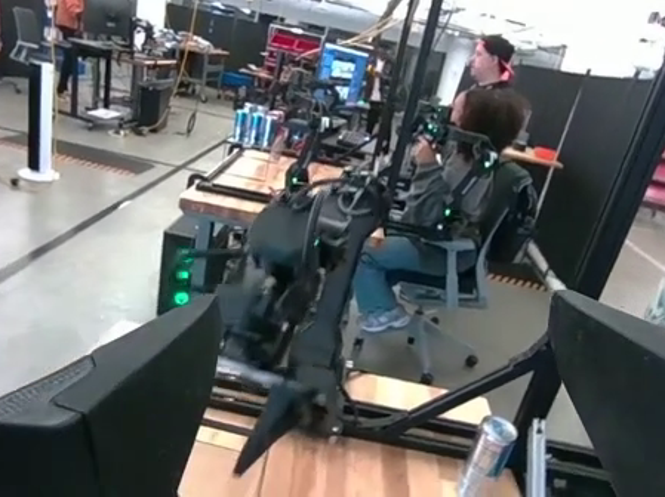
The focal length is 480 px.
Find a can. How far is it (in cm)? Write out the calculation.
Location: (492, 447)
Opposite edges: (470, 453), (504, 465)
Apparent span = √((504 − 470)² + (465 − 453)²) = 36 px
Physical span ≈ 5.1 cm
Distance from the camera = focal length × physical span / apparent span = 480 × 5.1 / 36 = 68.0 cm
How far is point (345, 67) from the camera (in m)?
3.362
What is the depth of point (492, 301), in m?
3.466
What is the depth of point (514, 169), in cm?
230.5
